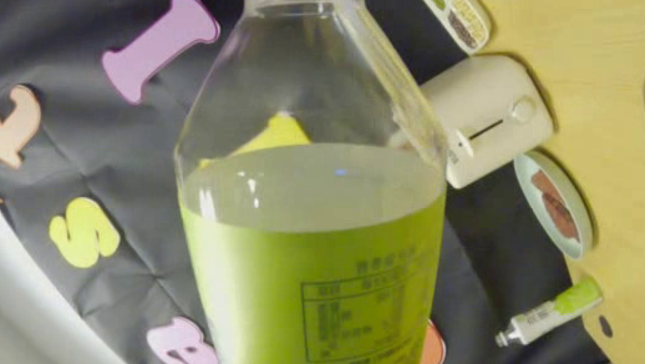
Query: is the camera less than 3.7 centimetres away from the bottle near column 314, row 223
(Y/N)
Result: N
Query: is the camera less than 70 centimetres away from the point at column 173, row 247
(Y/N)
Result: N
Query: is the camera less than 3 centimetres away from the point at column 308, row 160
(Y/N)
Result: N
Query: is the camera less than 26 centimetres away from the point at column 619, row 157
(Y/N)
Result: N
Query: is the camera less than 100 centimetres away from the point at column 450, row 314
(Y/N)
Result: Y
Query: is the camera less than 200 centimetres away from the point at column 615, row 330
(Y/N)
Result: Y
Query: Let me check the distance from the point at column 173, row 247 to the bottle near column 314, row 223. Report lengths in centimetres.
Result: 93.7 centimetres
